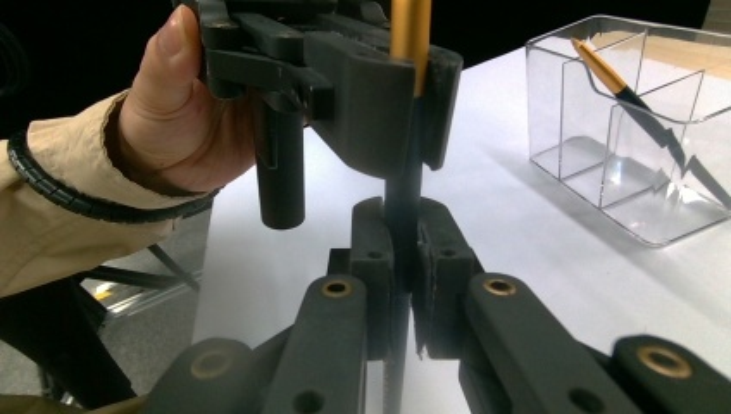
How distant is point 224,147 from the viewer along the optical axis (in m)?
0.201

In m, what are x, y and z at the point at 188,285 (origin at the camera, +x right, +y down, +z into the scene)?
(-0.652, 0.295, 1.383)

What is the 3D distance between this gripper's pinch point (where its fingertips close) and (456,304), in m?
0.040

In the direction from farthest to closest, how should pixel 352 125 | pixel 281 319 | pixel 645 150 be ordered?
pixel 281 319 → pixel 645 150 → pixel 352 125

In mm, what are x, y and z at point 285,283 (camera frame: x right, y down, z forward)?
(-61, 60, 289)

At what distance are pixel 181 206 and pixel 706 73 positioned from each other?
312mm

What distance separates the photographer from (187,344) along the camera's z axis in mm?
1158

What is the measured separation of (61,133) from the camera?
20.8 centimetres

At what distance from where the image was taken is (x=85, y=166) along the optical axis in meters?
0.200

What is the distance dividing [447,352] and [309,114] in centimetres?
6.2

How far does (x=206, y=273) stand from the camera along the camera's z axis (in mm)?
327

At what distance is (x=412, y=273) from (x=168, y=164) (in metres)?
0.163

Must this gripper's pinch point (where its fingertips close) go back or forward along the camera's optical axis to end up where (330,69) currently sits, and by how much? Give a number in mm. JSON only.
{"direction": "back", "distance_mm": 28}

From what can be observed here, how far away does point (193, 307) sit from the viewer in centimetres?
128.0

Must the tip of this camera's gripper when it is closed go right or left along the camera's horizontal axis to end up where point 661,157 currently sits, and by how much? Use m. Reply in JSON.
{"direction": "right", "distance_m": 0.144}

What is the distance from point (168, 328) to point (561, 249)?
4.335 ft

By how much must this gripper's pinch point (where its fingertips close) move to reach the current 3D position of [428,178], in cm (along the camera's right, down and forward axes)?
(4.9, -3.1, 23.0)

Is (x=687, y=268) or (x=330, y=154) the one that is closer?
(x=687, y=268)

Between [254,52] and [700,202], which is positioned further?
[700,202]

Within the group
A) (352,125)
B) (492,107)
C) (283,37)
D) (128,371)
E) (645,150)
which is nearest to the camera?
(352,125)

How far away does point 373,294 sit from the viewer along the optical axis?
74 mm

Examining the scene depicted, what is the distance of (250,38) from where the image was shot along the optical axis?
0.121 meters

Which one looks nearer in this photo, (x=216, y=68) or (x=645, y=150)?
(x=216, y=68)

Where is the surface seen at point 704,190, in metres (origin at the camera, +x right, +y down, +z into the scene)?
(0.185, -0.008, 0.203)

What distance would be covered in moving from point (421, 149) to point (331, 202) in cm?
27.4

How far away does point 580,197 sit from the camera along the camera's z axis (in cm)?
27.2

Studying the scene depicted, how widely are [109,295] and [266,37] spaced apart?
1.745m
